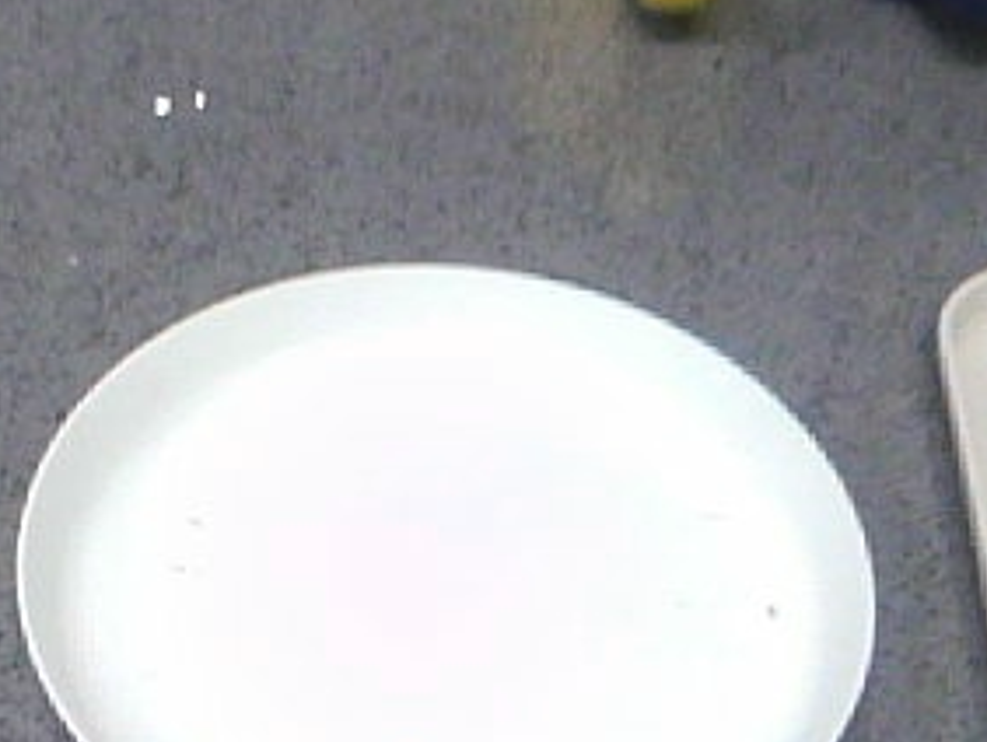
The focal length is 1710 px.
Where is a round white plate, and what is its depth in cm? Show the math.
Location: (477, 523)
Opposite edges: (23, 532), (872, 622)
Apparent span = √((872 − 23)² + (622 − 532)²) = 854 px
Real span ≈ 18.4 cm
Distance from the camera = focal length × real span ÷ apparent span = 1710 × 18.4 ÷ 854 = 36.8 cm
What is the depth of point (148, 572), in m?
0.390
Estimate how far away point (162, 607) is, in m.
0.384
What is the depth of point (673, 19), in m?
0.555
